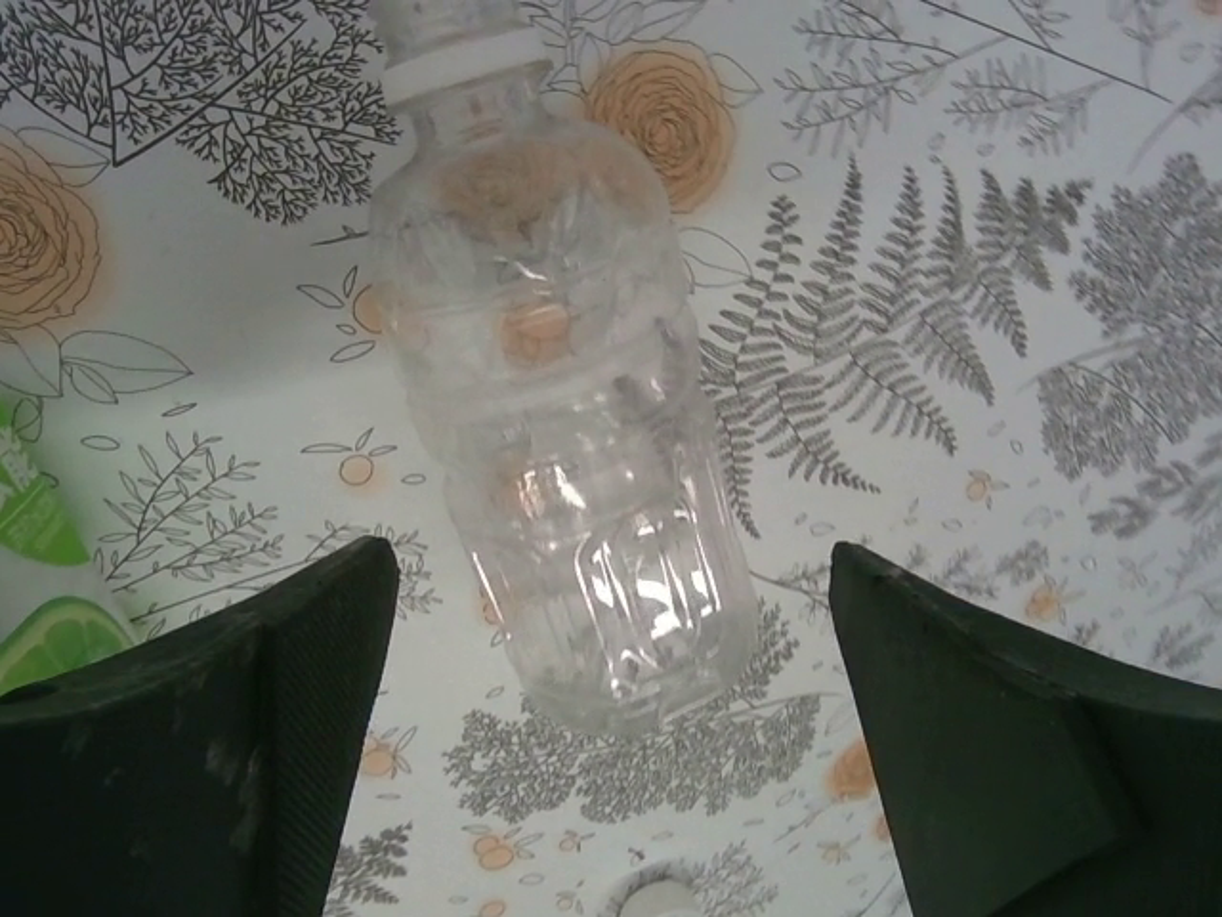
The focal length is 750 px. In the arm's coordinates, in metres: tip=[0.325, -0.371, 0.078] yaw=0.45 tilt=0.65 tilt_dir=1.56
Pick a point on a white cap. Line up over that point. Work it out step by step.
White cap: pixel (669, 889)
Going straight down, the gripper lands at: (540, 466)
Error right in the picture ≈ 0.046 m
Error up in the picture ≈ -0.172 m
Picture right, in the arm's axes = (cos(yaw), sin(yaw)) = (cos(0.45), sin(0.45)) = (0.900, 0.435)
Picture up, in the arm's axes = (-sin(yaw), cos(yaw)) = (-0.435, 0.900)
Move = error right × picture right + error up × picture up = 0.046 × (0.900, 0.435) + (-0.172) × (-0.435, 0.900) = (0.116, -0.135) m
Target = tip + move = (0.325, -0.371) + (0.116, -0.135) = (0.441, -0.506) m
Distance to move = √(0.116² + (-0.135)²) = 0.178 m
Lined up already (within 0.02 m)? 0.178 ≥ 0.02, so no
